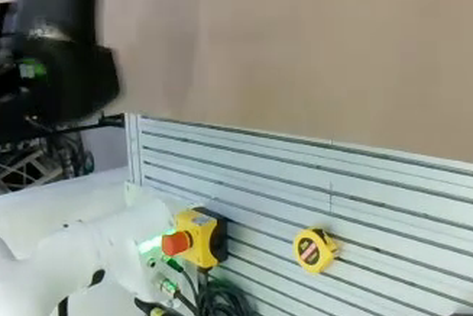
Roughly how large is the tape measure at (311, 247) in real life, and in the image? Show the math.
Real size ≈ 6.1 cm
Edge pixels: (298, 234), (329, 265)
Apparent size = √((329 - 298)² + (265 - 234)²) = 44 px
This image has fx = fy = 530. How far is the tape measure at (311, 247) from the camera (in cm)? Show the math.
Depth = focal length · real size / apparent size = 530 · 6.1 / 44 = 73.5 cm
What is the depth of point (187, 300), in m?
0.927
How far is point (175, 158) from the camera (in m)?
0.935
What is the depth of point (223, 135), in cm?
82.2
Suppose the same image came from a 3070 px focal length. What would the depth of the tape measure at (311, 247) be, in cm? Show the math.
Depth = focal length · real size / apparent size = 3070 · 6.1 / 44 = 425.6 cm
